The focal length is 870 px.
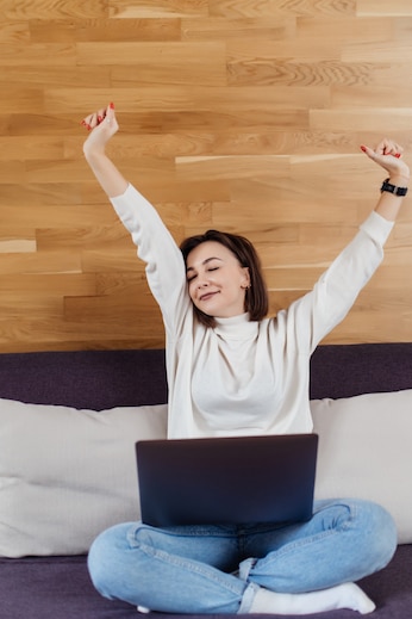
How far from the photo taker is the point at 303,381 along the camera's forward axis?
7.24ft

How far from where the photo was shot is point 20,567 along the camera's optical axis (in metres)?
2.13

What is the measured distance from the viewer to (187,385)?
7.15ft

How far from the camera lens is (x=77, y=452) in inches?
87.1

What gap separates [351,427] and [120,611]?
779mm

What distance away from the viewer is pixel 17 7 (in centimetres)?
264

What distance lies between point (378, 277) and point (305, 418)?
2.38ft

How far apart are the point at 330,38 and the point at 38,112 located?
0.93 metres

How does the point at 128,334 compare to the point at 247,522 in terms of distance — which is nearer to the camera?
the point at 247,522

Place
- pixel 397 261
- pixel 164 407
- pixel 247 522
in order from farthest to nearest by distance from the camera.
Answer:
1. pixel 397 261
2. pixel 164 407
3. pixel 247 522

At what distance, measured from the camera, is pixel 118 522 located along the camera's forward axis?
7.19 ft

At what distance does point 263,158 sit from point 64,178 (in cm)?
62

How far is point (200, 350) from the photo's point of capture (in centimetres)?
223

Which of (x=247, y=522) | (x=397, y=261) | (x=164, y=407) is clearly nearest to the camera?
(x=247, y=522)

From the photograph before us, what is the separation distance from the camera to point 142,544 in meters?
1.85

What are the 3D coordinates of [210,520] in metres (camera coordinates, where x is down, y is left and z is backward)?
(0.46, -0.01, -1.88)

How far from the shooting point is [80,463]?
2.21m

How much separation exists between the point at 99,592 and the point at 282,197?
1.34 meters

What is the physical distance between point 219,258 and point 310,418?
47cm

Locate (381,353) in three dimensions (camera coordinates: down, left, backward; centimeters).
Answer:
(13, -50, -249)

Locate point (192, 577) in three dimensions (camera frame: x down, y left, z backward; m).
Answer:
(0.57, 0.03, -1.82)

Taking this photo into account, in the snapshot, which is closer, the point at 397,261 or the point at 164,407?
the point at 164,407
